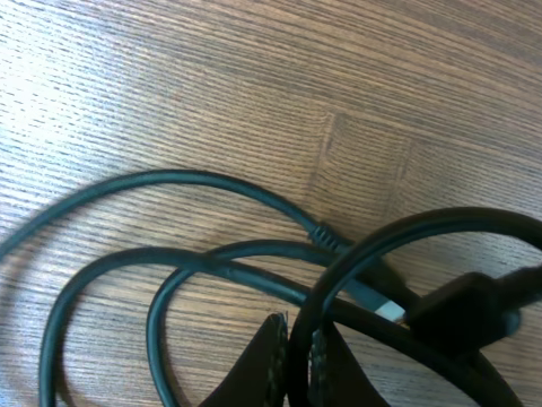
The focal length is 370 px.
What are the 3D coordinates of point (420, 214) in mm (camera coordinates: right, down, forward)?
(51, 4, 120)

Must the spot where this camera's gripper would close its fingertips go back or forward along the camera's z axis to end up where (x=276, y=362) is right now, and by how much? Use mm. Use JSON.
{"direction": "back", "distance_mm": 21}

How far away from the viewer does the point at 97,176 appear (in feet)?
0.469

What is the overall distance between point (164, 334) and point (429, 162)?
0.134 metres

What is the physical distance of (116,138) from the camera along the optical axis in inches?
5.61

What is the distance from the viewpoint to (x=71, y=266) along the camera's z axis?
5.70 inches

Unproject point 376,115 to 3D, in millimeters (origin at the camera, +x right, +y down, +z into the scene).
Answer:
(45, -37, 153)

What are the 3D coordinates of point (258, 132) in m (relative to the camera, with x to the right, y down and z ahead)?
(-0.005, -0.028, 0.148)

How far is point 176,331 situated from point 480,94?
16.7 centimetres

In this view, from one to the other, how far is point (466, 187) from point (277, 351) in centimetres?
12.9

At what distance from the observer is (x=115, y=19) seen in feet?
0.455

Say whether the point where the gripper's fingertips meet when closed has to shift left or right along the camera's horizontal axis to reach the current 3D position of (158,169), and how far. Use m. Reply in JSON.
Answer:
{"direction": "left", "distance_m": 0.050}

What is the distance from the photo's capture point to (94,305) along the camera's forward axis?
14.7cm

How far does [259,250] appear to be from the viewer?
151mm

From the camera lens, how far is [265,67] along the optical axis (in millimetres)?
146

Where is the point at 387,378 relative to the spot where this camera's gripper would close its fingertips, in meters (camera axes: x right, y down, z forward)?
(0.047, 0.047, 0.071)

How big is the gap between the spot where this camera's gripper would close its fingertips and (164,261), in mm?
72

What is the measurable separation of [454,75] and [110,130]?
0.145m

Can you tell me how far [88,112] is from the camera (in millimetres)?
141

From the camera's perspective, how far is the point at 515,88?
0.525 feet

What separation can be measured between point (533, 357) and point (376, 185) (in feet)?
0.410

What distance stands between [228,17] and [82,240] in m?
0.102
